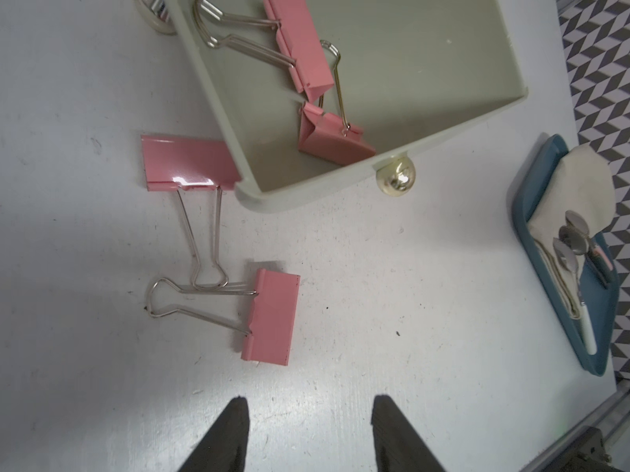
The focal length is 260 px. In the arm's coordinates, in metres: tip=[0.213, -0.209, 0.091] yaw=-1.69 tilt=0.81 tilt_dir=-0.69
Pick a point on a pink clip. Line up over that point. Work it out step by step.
Pink clip: pixel (270, 318)
Spot straight below the gripper: (235, 362)
Gap right in the image ≈ 0.018 m
Gap up in the image ≈ 0.024 m
Image right, in the arm's axes = (cos(yaw), sin(yaw)) = (cos(-1.69), sin(-1.69)) = (-0.119, -0.993)
Image up, in the arm's axes = (-sin(yaw), cos(yaw)) = (0.993, -0.119)
Move = gap right * image right + gap up * image up = 0.018 * (-0.119, -0.993) + 0.024 * (0.993, -0.119) = (0.022, -0.021) m
Goal = tip + move = (0.213, -0.209) + (0.022, -0.021) = (0.235, -0.230) m
Length of the move = sqrt(0.022^2 + (-0.021)^2) = 0.030 m
Lined up already (within 0.02 m)? 0.030 >= 0.02, so no
